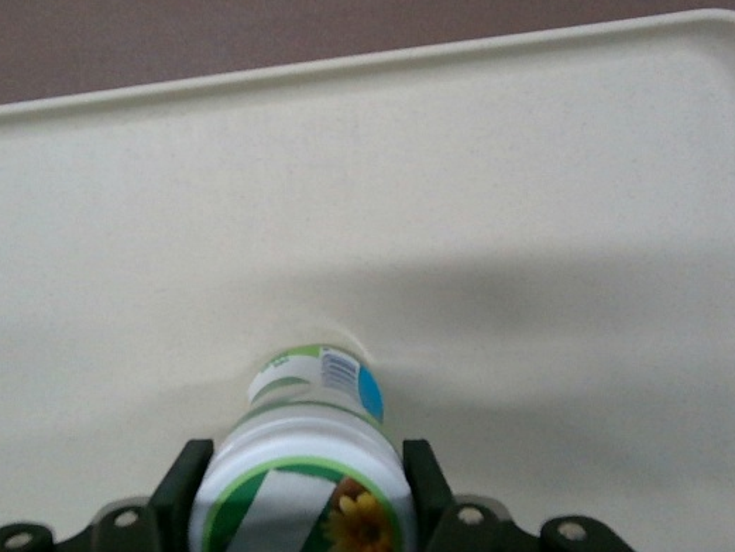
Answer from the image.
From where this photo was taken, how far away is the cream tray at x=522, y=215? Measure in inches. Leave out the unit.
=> 7.9
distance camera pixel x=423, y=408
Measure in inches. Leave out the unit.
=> 8.3
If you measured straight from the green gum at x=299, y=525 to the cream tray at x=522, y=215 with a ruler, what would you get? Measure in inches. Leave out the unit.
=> 5.2
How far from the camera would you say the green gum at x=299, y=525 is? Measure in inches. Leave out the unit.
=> 4.8
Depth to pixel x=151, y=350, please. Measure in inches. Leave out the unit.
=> 8.1
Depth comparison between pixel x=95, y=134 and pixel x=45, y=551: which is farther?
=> pixel x=95, y=134
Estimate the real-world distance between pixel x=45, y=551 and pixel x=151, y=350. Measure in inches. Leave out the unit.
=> 4.4
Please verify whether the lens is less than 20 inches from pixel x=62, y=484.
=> yes
